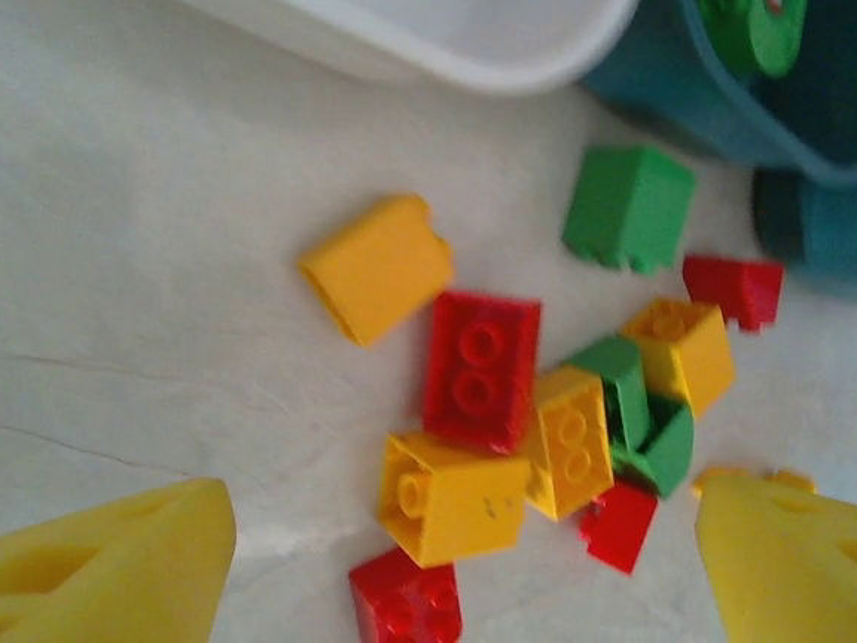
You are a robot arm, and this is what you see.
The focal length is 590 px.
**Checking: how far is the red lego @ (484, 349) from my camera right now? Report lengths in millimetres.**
190 millimetres

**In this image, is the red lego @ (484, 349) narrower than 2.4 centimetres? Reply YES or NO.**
NO

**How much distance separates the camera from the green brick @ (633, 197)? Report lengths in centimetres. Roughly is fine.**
21 centimetres

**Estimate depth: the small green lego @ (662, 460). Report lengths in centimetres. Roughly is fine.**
24 centimetres

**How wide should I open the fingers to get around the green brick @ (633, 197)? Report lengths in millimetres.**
43 millimetres

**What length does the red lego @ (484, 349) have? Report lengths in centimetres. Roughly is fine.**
5 centimetres

